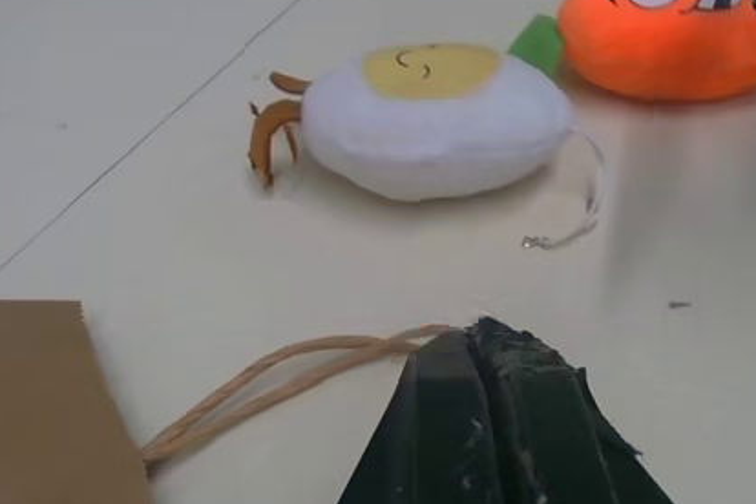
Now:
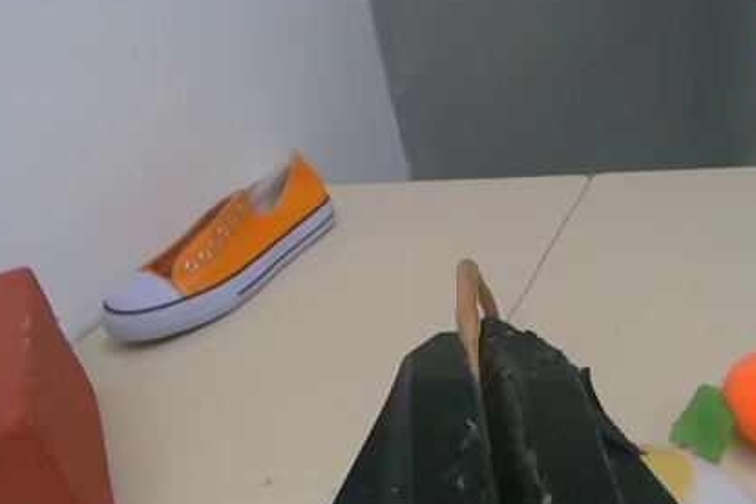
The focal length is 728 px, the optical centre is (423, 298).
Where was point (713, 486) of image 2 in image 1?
[520, 74]
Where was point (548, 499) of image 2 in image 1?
on the gripper
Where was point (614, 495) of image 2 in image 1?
on the gripper
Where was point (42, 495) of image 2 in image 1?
out of view
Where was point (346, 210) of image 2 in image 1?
out of view
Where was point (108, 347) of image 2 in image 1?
out of view
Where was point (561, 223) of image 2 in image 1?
out of view
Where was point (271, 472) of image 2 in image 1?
out of view
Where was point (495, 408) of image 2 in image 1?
on the gripper
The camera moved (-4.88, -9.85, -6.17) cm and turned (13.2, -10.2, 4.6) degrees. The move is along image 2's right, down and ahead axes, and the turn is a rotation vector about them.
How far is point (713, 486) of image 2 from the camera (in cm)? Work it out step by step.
In image 1: (520, 74)
Lens distortion: small
With the camera's turn undone = (520, 74) rotated by (-13.2, 10.2, -4.6) degrees = (638, 232)
Shift in y = 232 - 486 = -254 px
Pixels from centre = 232 - 298 = -66 px
Depth = (focal length · move down - pixels from centre · move ahead) / shift = (728 · (-9.85) - (-66) · (-6.17)) / (-254) = (-7170.8 - 407.22) / (-254) = -7578.02 / (-254) = 29.8 cm
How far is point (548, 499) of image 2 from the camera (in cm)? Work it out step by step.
In image 1: it moves with the camera, so can't triangulate
Estimated depth ≈ 6.1 cm
